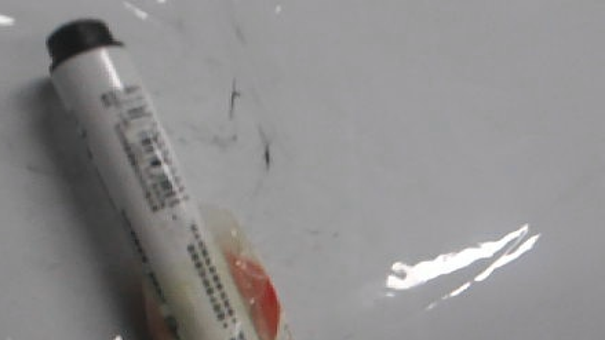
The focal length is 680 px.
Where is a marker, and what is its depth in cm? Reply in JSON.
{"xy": [95, 79], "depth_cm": 13.8}
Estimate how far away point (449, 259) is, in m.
0.202
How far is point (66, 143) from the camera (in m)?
0.152
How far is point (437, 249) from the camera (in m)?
0.200
